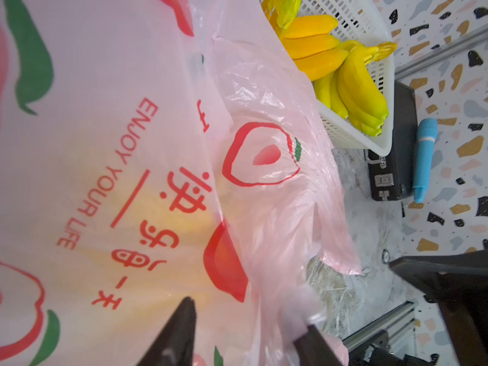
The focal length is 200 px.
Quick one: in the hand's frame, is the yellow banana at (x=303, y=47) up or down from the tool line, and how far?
up: 134 millimeters
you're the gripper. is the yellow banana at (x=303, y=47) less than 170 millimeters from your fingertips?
no
